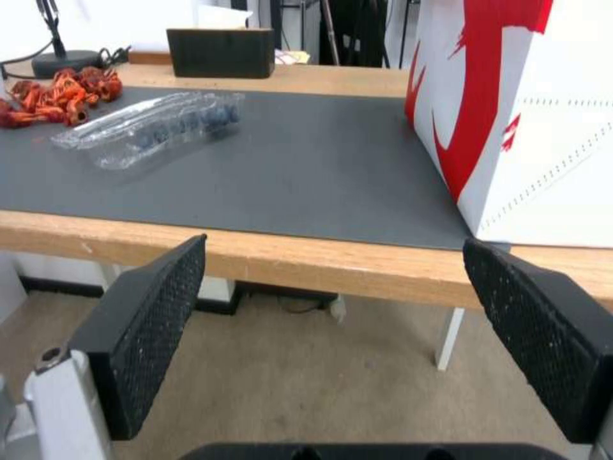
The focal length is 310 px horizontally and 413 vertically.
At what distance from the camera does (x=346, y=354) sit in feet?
3.756

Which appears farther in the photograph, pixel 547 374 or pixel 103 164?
pixel 103 164

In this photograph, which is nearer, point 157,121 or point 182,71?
point 157,121

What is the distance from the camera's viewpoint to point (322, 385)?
1058mm

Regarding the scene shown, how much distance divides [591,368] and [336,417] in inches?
39.64

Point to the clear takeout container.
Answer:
(156, 128)

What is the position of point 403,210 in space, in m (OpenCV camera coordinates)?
(0.098, -0.019, 0.319)

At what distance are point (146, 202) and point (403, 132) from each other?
1.193 feet

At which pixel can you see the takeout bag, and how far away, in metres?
[530,115], 0.229 metres

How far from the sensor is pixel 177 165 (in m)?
0.391

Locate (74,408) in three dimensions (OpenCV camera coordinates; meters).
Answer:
(-0.046, 0.025, 0.061)

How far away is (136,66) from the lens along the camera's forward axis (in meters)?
0.811

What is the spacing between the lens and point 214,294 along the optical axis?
1248 millimetres

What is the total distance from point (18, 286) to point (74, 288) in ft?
0.763

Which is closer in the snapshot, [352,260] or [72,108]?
[352,260]

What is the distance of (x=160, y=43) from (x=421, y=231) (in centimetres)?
83.3

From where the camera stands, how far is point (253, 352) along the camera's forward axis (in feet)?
3.763

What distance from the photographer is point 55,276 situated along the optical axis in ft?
4.384

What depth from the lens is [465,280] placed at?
0.813ft
